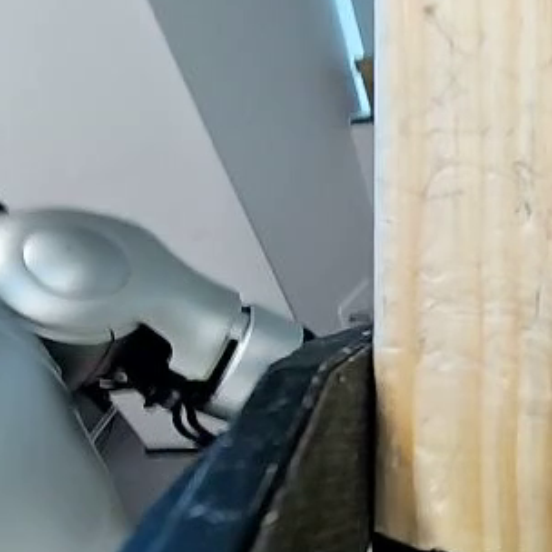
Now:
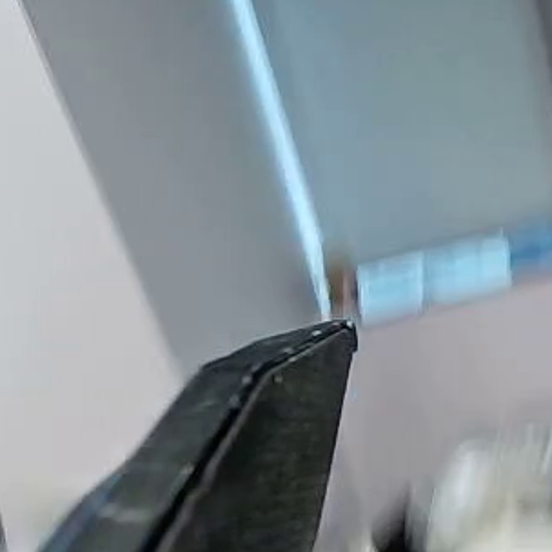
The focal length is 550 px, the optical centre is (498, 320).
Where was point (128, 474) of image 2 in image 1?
on the gripper
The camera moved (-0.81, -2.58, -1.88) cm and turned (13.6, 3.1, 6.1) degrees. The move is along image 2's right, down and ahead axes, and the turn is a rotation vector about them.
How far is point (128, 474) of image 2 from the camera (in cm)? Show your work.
Same point in image 1: it moves with the camera, so can't triangulate
Estimated depth ≈ 5.9 cm
